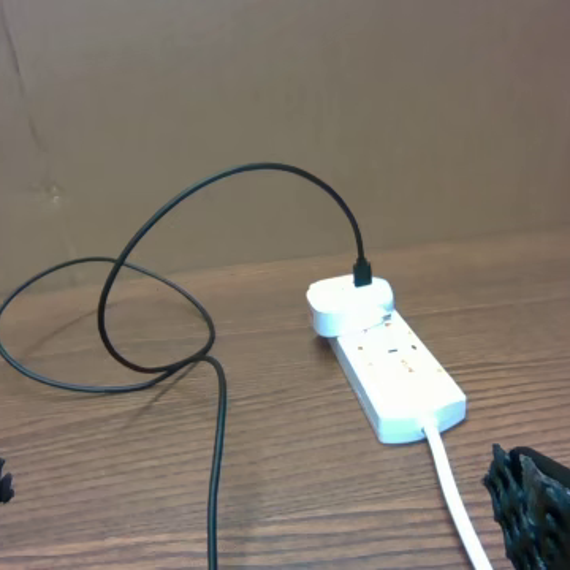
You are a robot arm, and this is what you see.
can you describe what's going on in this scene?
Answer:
a white power strip sits on a brown wood-grain surface with a white plug-in adapter at its far end. a black cable runs from the adapter and loops around on the left, while a white cord leads off toward the bottom. dark, textured gripper tips poke in at the lower edges.
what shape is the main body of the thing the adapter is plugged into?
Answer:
a long rectangular block
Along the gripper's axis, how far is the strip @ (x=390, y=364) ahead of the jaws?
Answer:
about 9.9 inches
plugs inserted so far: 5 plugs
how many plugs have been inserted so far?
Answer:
5 plugs
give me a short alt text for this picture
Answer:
a charger with a looping black cable plugged into a white extension block on a wooden surface.
